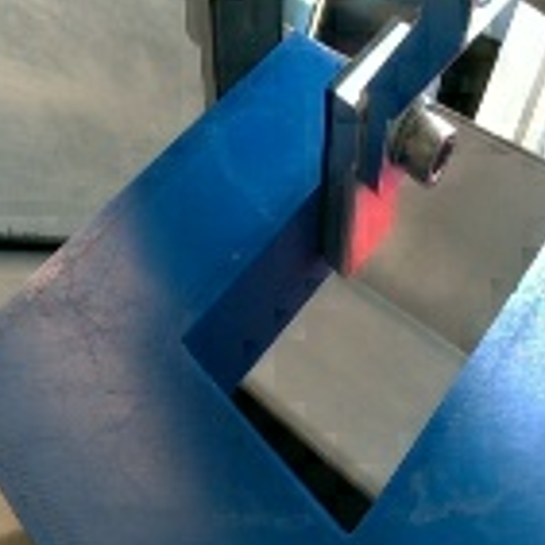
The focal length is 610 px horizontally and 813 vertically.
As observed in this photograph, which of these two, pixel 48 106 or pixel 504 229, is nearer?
pixel 48 106

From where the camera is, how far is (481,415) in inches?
5.78

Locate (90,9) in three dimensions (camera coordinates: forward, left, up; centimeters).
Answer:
(40.3, 12.1, 13.1)

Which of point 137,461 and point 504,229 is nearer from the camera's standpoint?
point 137,461

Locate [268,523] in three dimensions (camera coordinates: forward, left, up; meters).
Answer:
(0.135, 0.001, -0.043)

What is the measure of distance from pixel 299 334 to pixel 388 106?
0.231m

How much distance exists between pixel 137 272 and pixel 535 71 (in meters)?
0.536

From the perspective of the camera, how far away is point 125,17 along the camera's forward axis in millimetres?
433

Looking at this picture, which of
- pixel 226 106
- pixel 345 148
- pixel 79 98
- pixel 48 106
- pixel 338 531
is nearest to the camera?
pixel 338 531

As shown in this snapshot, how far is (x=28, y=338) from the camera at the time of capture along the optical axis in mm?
161

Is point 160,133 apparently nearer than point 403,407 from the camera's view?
No

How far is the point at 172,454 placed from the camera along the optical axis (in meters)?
0.144

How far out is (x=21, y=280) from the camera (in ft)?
0.923

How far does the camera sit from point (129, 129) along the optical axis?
0.401m

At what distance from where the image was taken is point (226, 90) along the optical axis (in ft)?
0.694

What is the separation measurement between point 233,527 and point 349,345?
289mm

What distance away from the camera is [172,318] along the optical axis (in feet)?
0.535

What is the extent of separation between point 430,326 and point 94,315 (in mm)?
441

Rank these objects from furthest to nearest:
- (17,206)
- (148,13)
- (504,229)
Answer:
1. (504,229)
2. (148,13)
3. (17,206)

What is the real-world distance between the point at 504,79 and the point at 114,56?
41.4 centimetres

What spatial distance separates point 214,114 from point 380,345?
0.914 ft

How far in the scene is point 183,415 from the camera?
0.488 feet

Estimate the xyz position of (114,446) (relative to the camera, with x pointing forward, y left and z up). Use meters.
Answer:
(0.145, 0.039, -0.032)
